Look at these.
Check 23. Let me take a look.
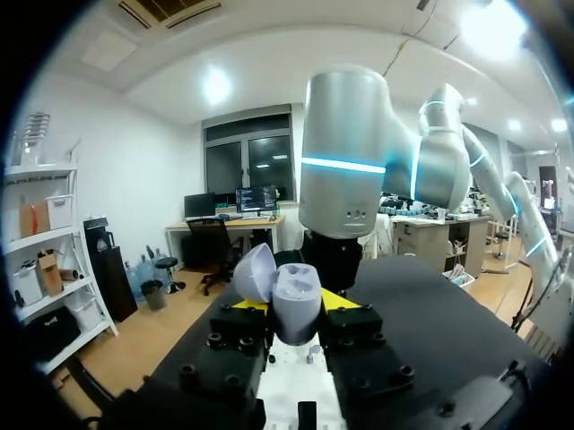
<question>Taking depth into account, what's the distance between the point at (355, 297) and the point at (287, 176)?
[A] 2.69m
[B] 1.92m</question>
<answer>A</answer>
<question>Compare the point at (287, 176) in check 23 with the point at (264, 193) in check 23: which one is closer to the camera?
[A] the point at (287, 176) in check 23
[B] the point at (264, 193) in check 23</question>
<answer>B</answer>
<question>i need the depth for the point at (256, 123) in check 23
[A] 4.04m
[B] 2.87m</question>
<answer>B</answer>
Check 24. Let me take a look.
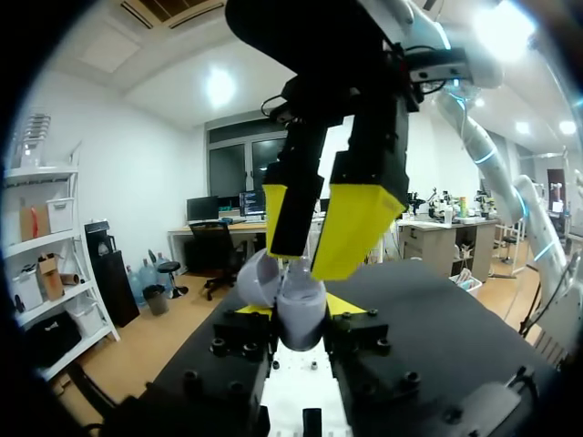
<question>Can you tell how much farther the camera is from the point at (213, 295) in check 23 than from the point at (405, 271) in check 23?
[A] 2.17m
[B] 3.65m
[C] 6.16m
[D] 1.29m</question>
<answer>D</answer>
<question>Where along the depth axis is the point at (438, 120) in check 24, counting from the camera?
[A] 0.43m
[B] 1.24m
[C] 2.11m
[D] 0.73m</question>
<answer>C</answer>
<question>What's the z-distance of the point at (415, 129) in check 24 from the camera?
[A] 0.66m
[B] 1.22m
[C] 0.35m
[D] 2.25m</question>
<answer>D</answer>
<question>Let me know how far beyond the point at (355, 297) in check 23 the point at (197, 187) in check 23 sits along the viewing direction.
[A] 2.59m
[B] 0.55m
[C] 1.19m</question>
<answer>A</answer>
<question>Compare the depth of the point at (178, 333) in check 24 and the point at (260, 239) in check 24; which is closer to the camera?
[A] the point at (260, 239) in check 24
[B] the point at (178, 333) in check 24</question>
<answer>B</answer>
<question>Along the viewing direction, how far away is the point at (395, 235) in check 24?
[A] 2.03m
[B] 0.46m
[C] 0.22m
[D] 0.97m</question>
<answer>A</answer>
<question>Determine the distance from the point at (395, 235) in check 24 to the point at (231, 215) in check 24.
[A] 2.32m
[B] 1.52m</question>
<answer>A</answer>
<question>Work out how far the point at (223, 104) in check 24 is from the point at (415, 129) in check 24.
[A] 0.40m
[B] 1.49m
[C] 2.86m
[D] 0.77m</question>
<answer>C</answer>
